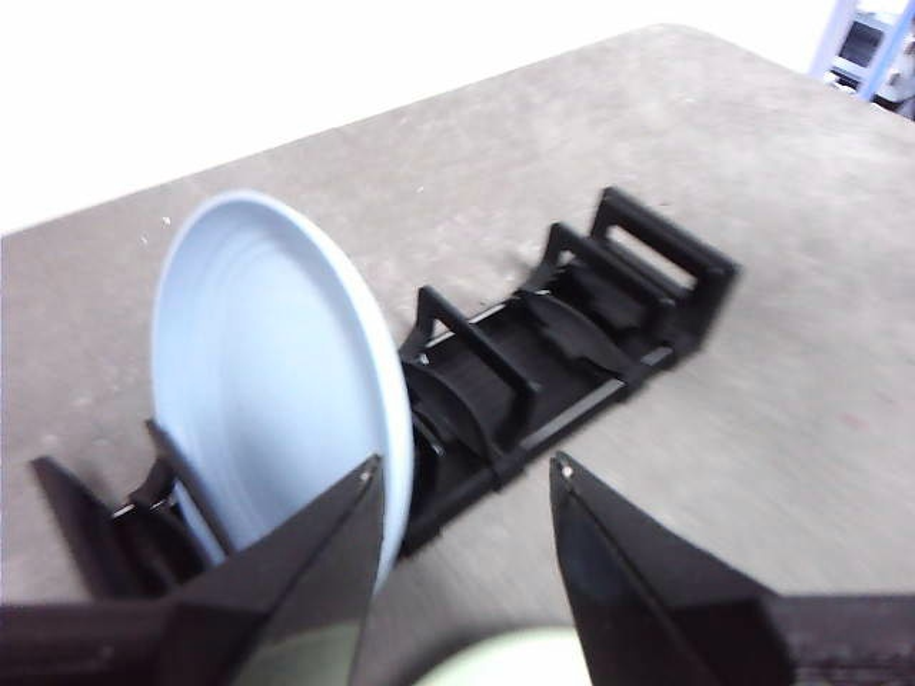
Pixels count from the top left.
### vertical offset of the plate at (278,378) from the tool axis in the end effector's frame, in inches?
down 2.3

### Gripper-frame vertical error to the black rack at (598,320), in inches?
down 3.1

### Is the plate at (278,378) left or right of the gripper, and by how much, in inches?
left 3.7

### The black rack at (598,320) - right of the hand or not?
Yes

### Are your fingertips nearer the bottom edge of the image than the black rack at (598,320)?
Yes

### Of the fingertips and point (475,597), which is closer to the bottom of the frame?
Point (475,597)

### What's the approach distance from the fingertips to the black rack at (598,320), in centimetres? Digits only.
33.4

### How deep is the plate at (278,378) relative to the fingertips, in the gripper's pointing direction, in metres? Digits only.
0.182

